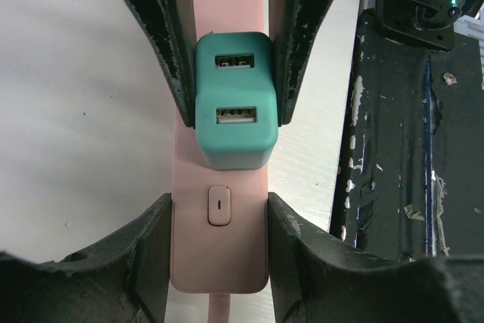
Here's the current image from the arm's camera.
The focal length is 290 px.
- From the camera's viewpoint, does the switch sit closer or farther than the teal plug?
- farther
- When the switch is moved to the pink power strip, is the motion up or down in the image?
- down
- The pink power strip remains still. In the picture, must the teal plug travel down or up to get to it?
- down
